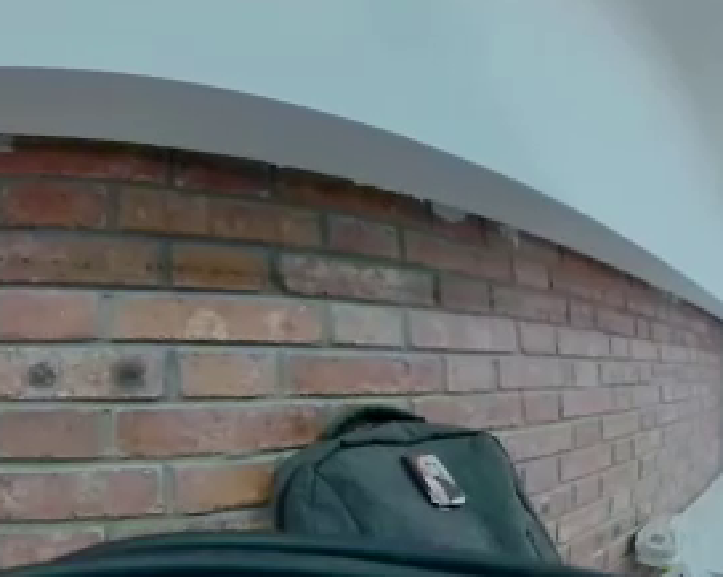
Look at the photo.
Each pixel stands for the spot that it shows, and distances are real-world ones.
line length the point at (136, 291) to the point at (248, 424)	180 mm
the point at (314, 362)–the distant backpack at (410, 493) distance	177 mm
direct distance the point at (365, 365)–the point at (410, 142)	254 mm
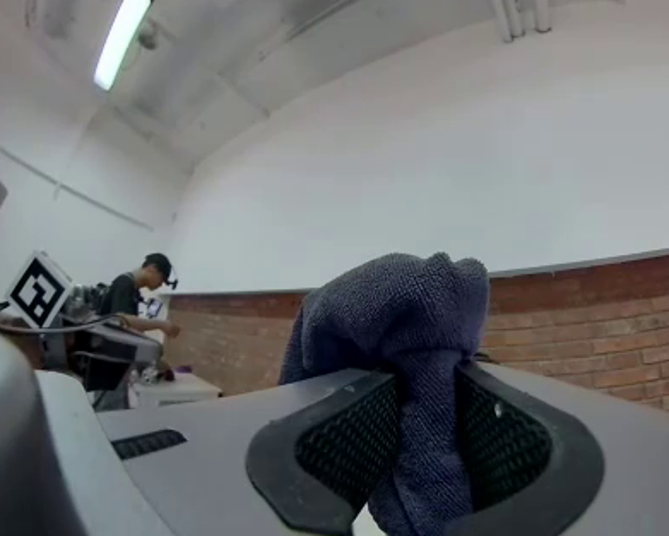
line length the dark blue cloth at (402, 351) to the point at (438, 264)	37 mm
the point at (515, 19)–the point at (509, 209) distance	1157 mm
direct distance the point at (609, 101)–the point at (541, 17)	718 mm
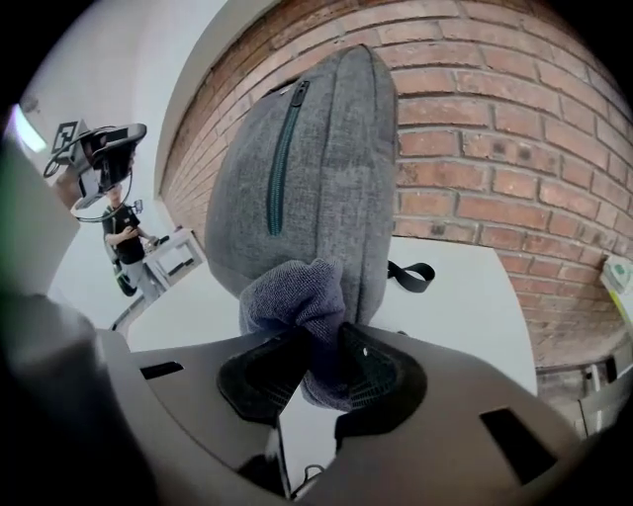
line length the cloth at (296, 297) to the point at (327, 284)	23 mm
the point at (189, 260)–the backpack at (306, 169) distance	3436 mm
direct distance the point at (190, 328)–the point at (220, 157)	629 mm
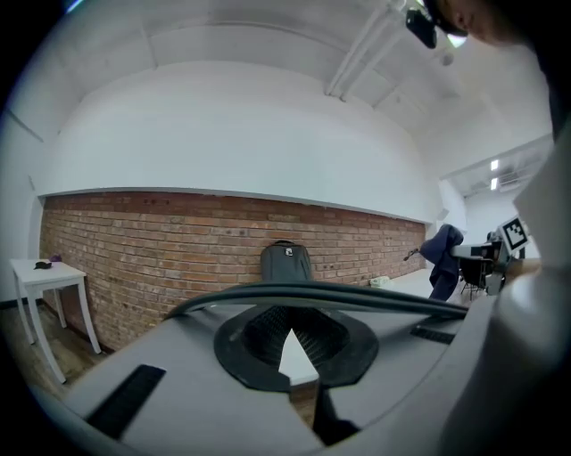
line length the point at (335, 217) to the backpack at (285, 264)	593 mm
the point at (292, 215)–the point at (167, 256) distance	880 mm
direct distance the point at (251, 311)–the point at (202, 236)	847 mm
